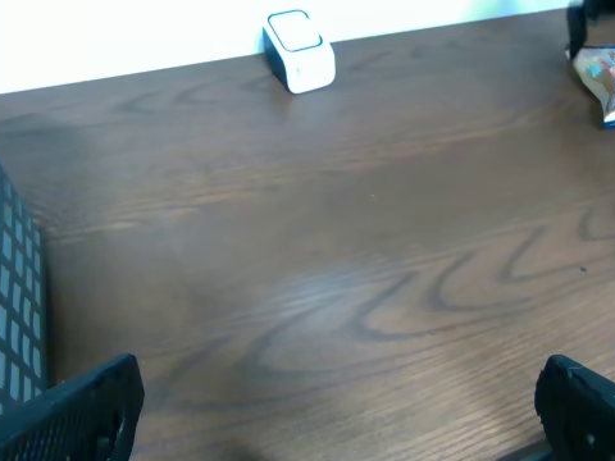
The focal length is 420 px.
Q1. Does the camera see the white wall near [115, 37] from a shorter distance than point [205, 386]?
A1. No.

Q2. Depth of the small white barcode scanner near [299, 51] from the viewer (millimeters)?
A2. ~650 mm.

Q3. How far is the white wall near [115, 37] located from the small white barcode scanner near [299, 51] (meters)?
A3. ~0.292 m.

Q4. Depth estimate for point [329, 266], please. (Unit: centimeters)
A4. ~47.7 cm.

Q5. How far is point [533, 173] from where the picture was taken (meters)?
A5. ~0.577 m.

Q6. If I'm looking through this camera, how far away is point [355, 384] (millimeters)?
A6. ~394 mm.

